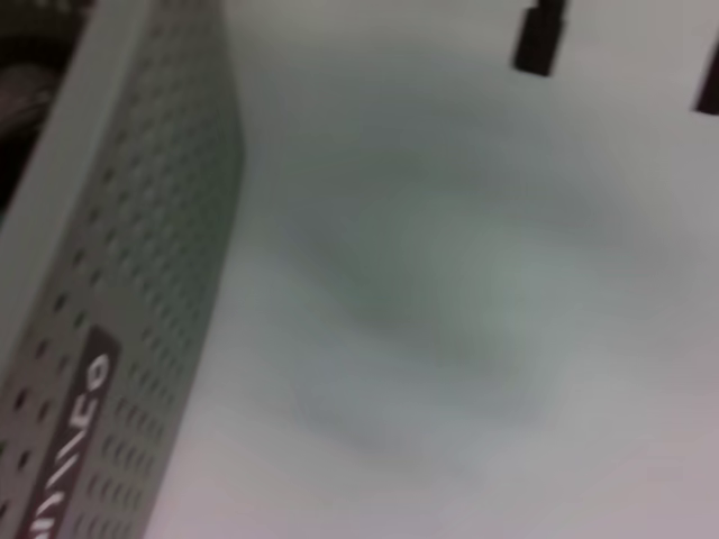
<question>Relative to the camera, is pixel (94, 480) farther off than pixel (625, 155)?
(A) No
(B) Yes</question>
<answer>A</answer>
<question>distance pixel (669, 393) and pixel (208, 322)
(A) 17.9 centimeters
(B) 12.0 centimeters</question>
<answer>A</answer>
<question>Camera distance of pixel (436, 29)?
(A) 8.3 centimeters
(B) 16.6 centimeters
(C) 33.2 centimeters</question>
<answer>C</answer>
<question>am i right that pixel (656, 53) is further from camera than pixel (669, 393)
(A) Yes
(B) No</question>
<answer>A</answer>
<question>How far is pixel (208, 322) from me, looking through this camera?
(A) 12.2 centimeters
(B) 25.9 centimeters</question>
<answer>B</answer>
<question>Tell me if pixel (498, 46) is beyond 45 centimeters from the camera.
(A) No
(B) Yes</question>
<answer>A</answer>
